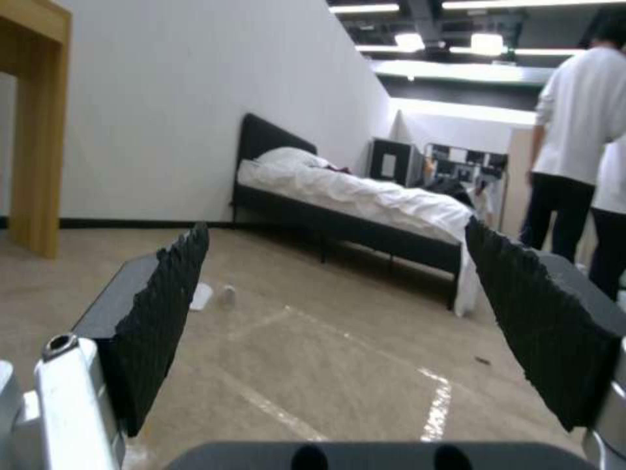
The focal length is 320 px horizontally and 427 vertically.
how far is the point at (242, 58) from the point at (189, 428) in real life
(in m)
That's roughly 2.61 meters.
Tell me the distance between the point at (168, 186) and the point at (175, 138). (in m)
roughly 0.27 meters
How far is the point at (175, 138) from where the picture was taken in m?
Roughly 2.35 meters.
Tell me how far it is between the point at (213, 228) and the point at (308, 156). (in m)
The distance is about 1.02 meters.
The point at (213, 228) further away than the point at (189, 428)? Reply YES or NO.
YES
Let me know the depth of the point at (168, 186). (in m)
2.35 meters or so.
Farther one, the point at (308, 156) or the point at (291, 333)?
Looks like the point at (308, 156).
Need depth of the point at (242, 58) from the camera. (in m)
Estimated at 2.80 meters.
